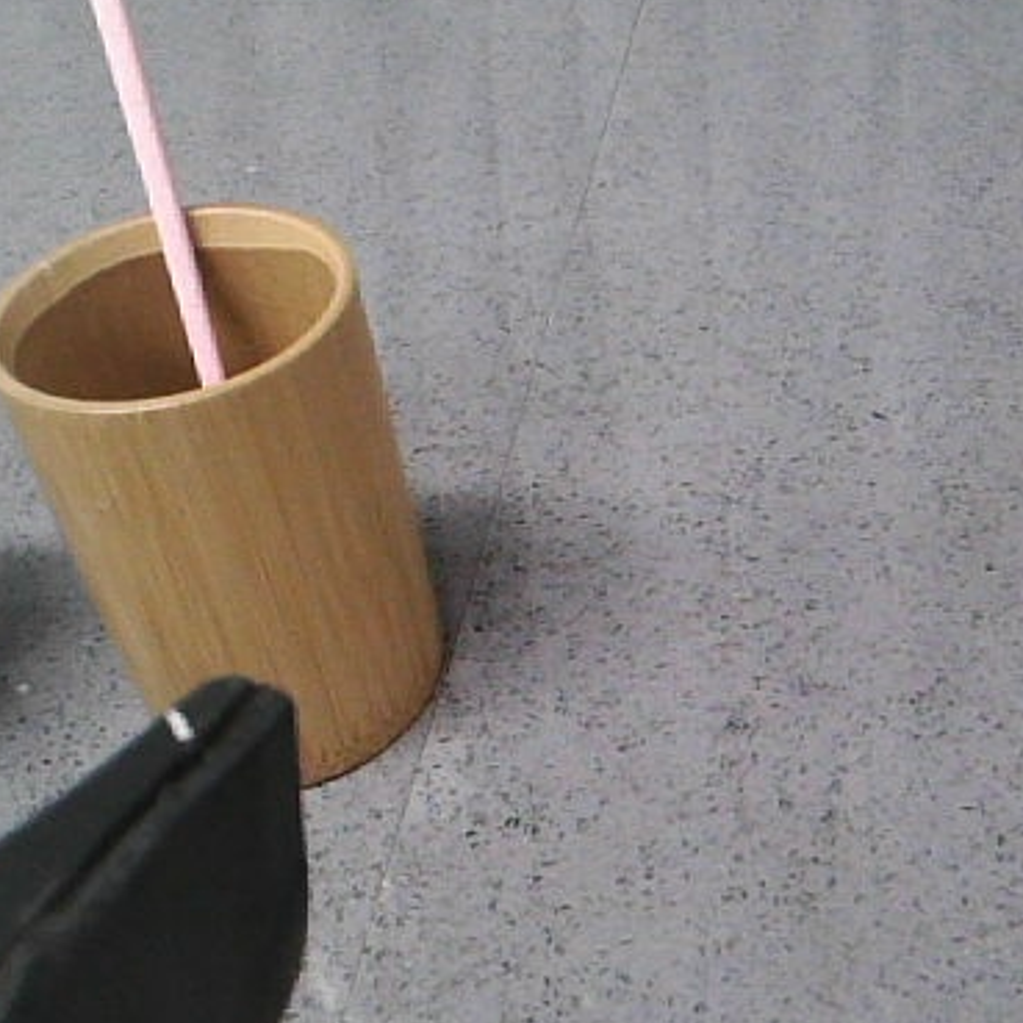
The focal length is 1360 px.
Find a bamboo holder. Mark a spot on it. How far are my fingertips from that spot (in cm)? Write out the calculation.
Where the fingertips would meet: at (702, 766), depth ≈ 11.7 cm
Bamboo holder: at (237, 514), depth ≈ 30.1 cm
Ahead = object depth - fingertip depth = 30.1 - 11.7 = 18.4 cm
Right of the fingertips ≈ -9.8 cm
Down from the fingertips ≈ -0.5 cm
Straight-line distance = √(ahead² + right² + down²) = √(18.4² + (-9.8)² + (-0.5)²) = 20.9 cm
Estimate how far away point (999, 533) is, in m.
0.415
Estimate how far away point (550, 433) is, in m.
0.463
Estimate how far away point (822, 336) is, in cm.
49.6
